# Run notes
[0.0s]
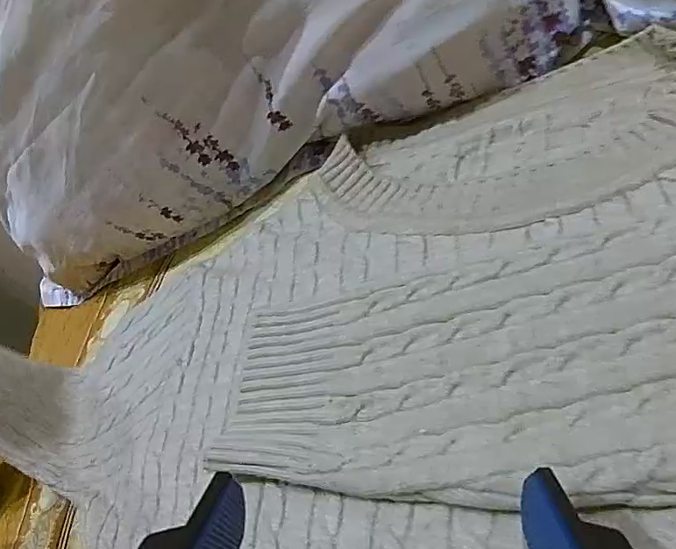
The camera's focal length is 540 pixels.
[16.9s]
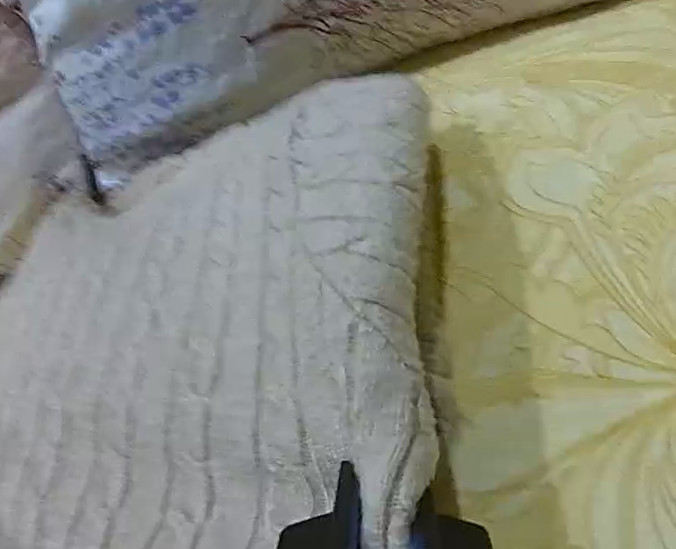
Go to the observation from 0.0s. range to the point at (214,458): 21 centimeters
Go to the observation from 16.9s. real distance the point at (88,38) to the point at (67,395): 20 centimeters
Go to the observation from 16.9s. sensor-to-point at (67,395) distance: 18 centimeters
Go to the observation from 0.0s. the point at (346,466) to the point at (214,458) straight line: 7 centimeters
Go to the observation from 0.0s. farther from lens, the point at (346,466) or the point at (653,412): The point at (346,466)
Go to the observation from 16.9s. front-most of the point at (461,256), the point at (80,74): The point at (461,256)
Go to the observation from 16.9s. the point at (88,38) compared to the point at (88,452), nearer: The point at (88,452)
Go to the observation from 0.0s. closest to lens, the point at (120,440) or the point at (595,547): The point at (595,547)
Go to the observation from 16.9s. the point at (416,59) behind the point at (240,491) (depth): 15 centimeters
